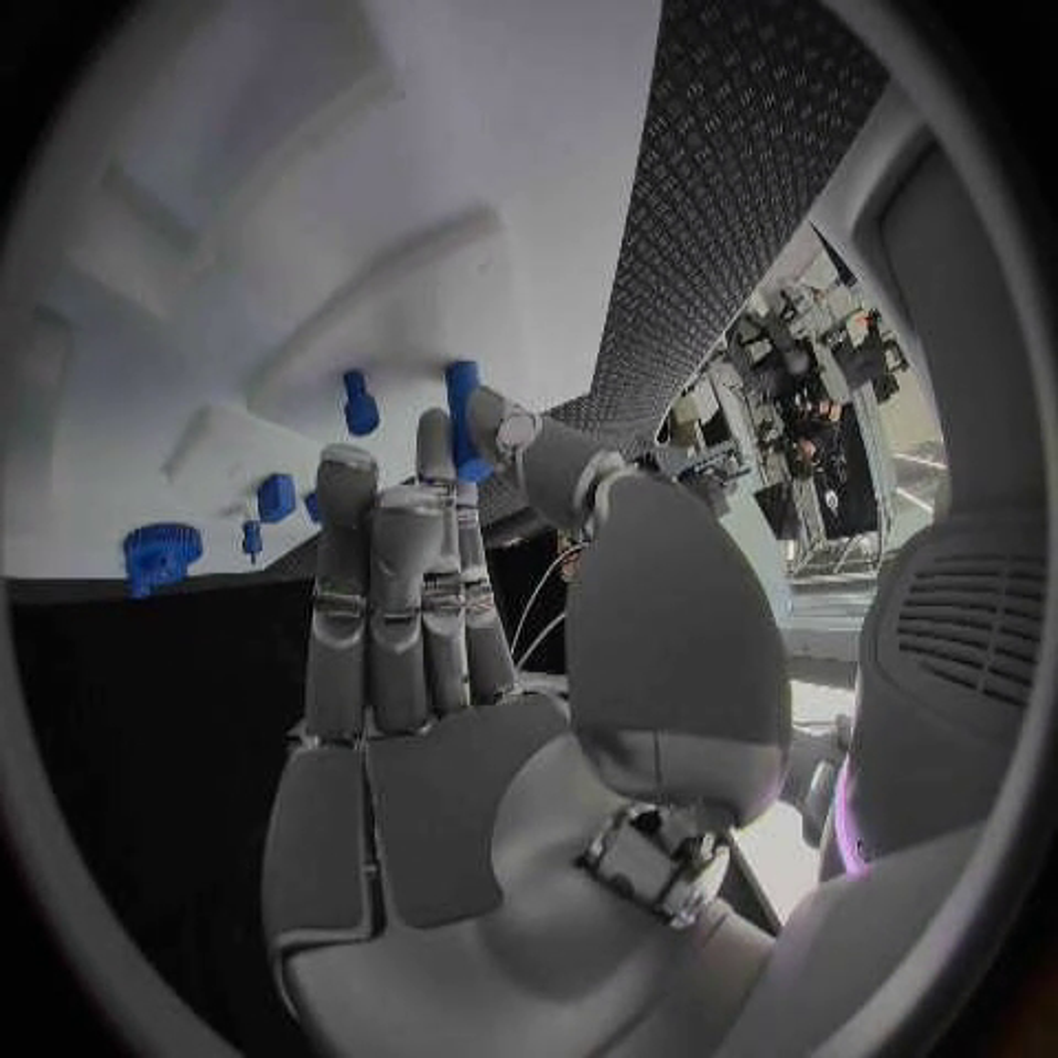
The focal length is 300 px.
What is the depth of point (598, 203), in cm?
7.7
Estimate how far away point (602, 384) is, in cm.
23.1
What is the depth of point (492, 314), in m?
0.113
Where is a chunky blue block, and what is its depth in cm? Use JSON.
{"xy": [276, 497], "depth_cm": 12.8}
